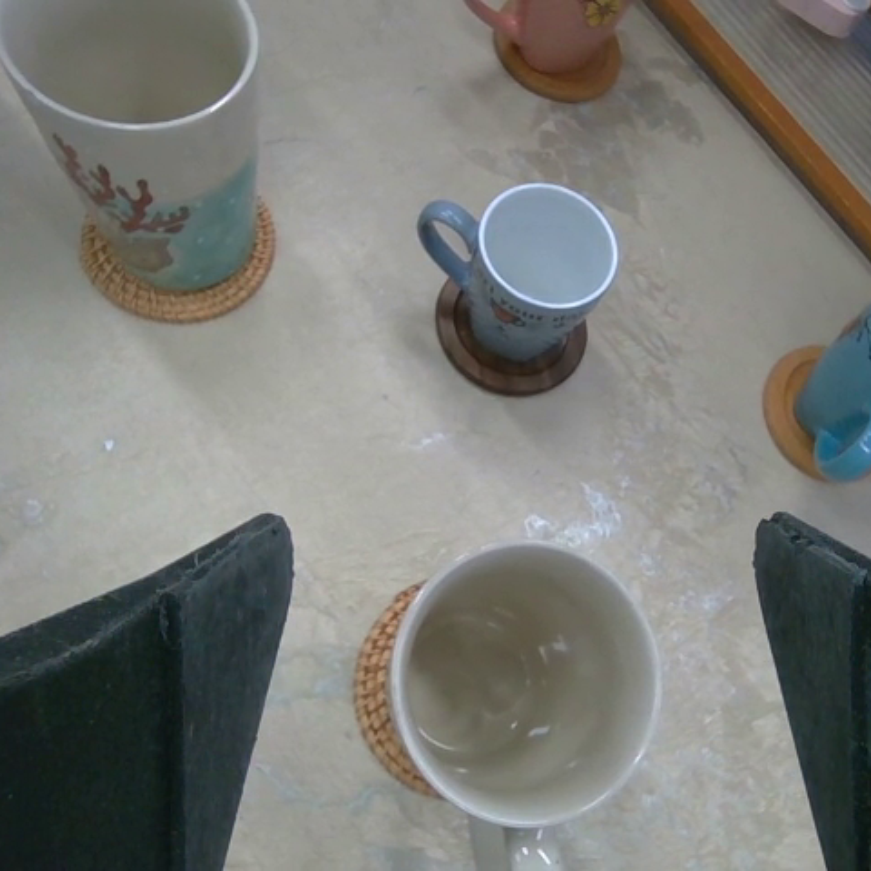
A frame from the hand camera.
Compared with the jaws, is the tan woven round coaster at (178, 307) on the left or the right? Left, as far as I can tell.
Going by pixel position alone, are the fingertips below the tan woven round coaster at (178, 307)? Yes.
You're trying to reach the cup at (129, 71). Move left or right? Left.
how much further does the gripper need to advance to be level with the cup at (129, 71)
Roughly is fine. 26 centimeters.
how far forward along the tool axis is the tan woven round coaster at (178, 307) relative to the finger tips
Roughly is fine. Still 23 centimeters.
